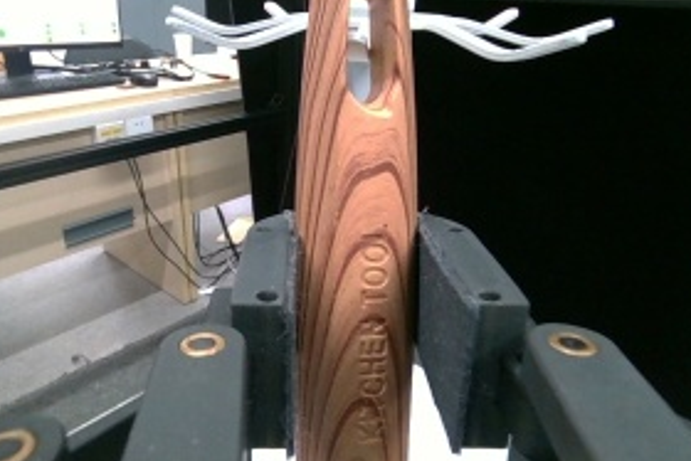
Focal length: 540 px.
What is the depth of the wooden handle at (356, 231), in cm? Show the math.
Actual span ~ 2.2 cm
Endpoints: (297, 231), (415, 231)
Apparent span = 415 - 297 = 118 px
Depth = focal length * actual span / apparent span = 540 * 2.2 / 118 = 10.1 cm
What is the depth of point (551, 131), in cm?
107.7
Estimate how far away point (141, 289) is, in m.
1.934
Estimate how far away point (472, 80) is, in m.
1.150
